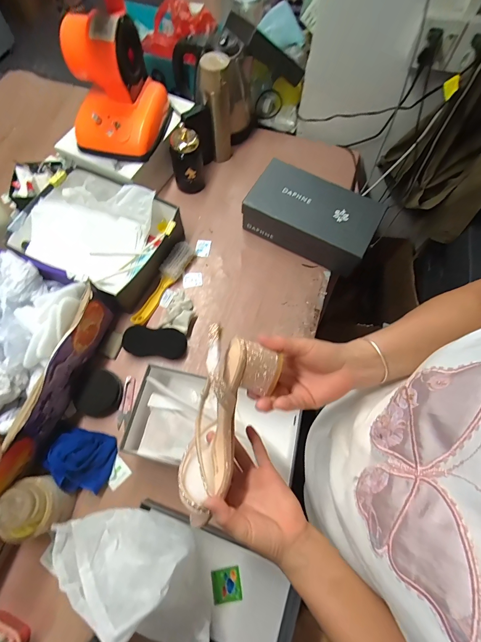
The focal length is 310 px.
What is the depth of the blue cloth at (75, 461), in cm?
55.9
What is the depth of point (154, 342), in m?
0.64
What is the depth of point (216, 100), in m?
0.73
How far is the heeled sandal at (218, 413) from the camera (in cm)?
35.5
